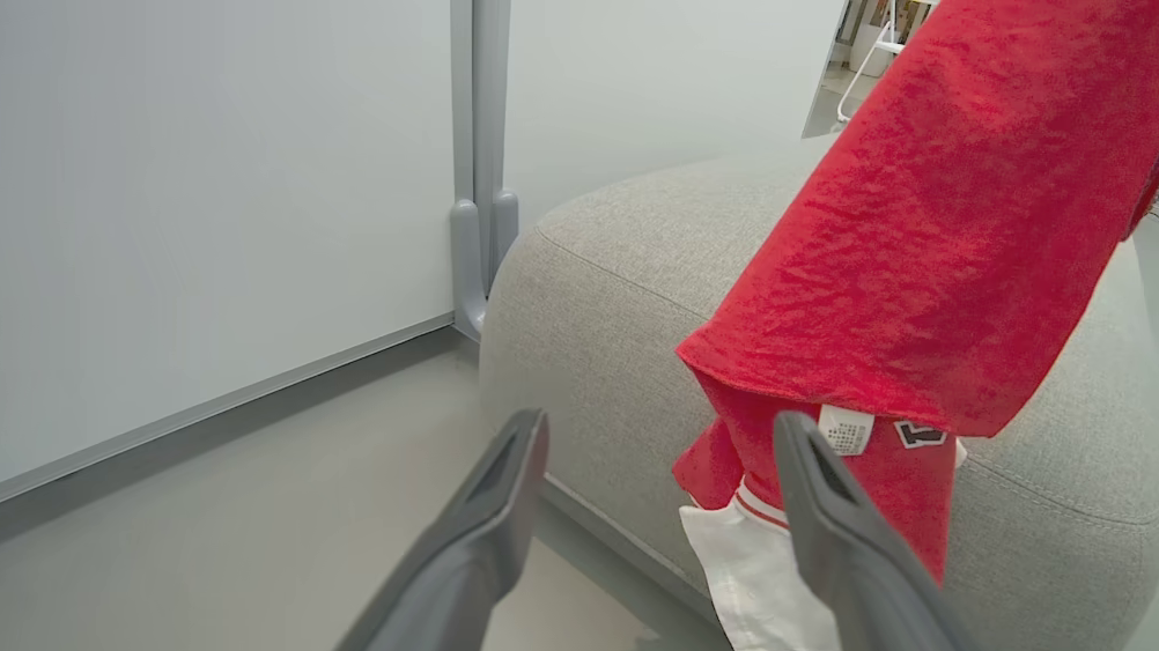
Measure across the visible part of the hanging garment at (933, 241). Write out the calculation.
Actual size ≈ 12.6 cm
Opposite edges: (812, 174), (1078, 321)
Apparent size = sqrt((1078 - 812)^2 + (321 - 174)^2) = 304 px
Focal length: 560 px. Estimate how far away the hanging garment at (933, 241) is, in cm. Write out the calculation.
Distance from the camera = focal length * actual size / apparent size = 560 * 12.6 / 304 = 23.2 cm
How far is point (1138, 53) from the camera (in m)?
0.195
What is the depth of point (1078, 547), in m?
0.321
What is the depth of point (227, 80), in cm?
46.0
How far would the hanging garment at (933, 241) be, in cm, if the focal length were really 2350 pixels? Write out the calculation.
Distance from the camera = focal length * actual size / apparent size = 2350 * 12.6 / 304 = 97.4 cm
